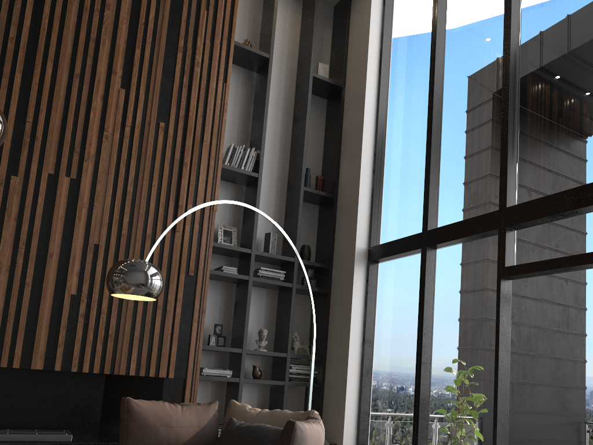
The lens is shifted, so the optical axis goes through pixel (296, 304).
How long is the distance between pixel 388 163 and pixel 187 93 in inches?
86.2

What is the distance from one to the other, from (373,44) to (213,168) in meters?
2.43

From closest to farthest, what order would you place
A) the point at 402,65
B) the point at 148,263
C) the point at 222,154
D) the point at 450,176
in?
the point at 148,263, the point at 450,176, the point at 222,154, the point at 402,65

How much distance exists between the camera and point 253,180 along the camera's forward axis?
17.8 feet

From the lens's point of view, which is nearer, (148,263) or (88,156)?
(148,263)

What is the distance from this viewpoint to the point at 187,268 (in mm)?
4721

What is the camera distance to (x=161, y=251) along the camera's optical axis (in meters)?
4.61

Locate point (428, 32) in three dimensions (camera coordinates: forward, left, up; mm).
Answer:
(5170, -1344, 2782)

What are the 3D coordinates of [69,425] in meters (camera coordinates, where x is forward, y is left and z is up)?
(4.54, 2.04, -1.07)

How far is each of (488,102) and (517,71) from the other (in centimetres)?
32

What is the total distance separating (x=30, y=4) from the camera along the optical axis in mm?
4228

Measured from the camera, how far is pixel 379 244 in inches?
206

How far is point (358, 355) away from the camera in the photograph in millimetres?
5240

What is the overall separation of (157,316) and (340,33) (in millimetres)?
4157

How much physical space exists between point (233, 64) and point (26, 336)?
365 cm

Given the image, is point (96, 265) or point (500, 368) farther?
point (96, 265)

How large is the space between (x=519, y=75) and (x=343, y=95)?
2.31 meters

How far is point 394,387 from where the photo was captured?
4.90 meters

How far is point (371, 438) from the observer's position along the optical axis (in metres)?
5.11

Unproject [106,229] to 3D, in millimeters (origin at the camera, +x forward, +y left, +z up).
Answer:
(4369, 1640, 649)

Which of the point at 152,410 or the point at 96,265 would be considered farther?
the point at 96,265

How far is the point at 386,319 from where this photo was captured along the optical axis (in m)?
5.15

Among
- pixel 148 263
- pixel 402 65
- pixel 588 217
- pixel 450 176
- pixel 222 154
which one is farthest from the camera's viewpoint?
pixel 402 65
